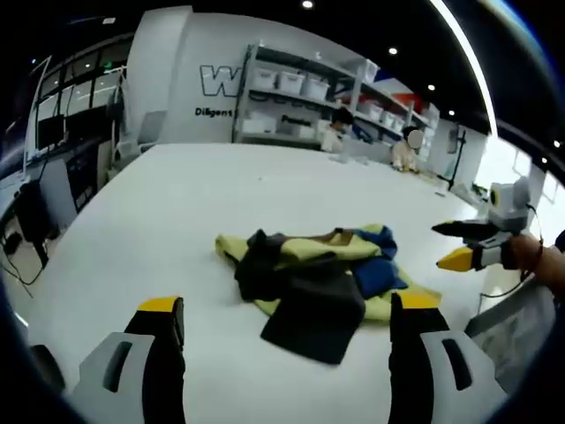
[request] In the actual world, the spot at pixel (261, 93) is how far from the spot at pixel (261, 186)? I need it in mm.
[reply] 2316
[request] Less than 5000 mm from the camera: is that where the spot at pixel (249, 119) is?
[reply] Yep
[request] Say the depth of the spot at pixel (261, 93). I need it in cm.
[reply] 218.6
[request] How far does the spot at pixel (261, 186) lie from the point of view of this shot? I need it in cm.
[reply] 49.1
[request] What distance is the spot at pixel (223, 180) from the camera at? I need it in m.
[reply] 0.486
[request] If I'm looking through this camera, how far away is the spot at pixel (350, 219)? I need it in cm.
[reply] 41.3
